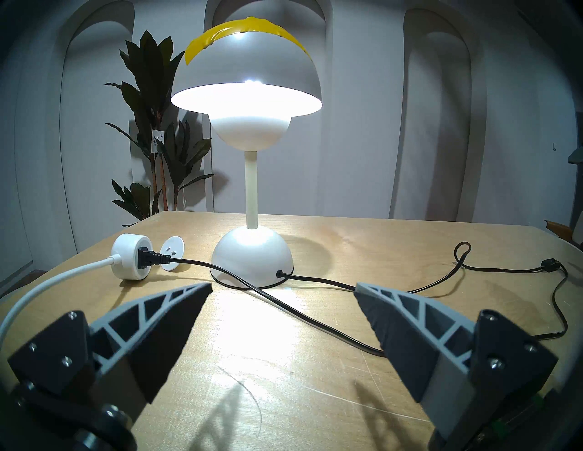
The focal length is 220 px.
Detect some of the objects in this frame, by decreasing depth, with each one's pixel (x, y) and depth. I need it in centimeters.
- green potted plant: [175, 150], 123.6 cm
- green potted plant: [135, 200], 111.3 cm
- green potted plant: [152, 66], 93.5 cm
- white round disc: [174, 246], 31.6 cm
- black power cord: [146, 258], 25.6 cm
- white round power socket: [127, 245], 24.5 cm
- white table lamp: [250, 76], 17.6 cm

